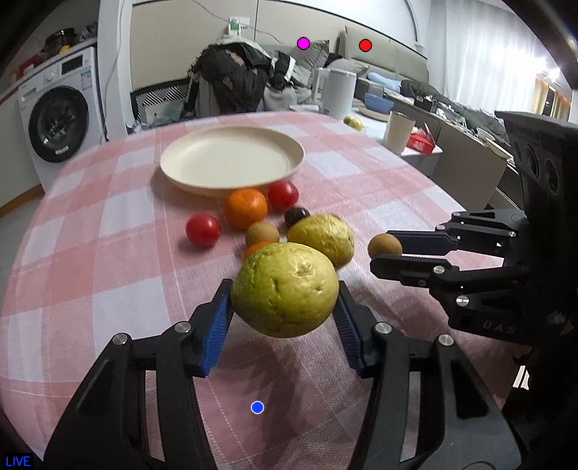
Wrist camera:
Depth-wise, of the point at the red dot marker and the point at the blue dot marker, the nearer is the point at the blue dot marker.
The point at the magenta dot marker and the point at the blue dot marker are 197.6 cm apart.
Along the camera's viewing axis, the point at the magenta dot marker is 130.7 cm out.
